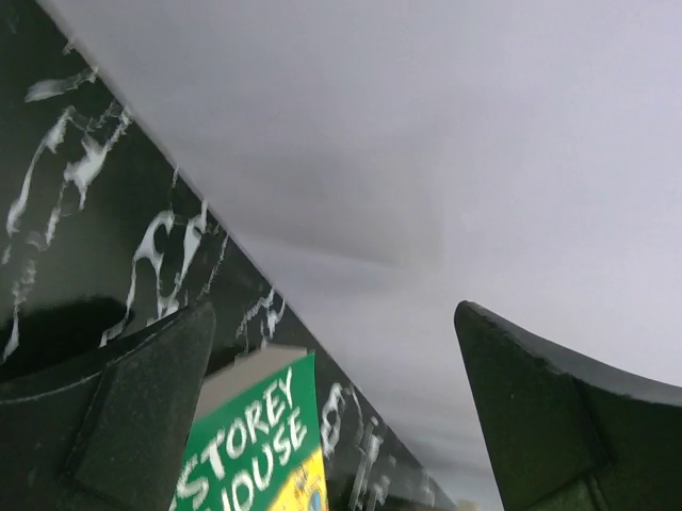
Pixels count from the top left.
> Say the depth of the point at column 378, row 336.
about 24.4 centimetres
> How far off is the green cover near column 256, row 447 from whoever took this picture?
about 16.6 centimetres
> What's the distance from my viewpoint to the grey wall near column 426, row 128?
about 13.0 centimetres
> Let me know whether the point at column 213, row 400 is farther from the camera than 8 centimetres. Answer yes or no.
yes
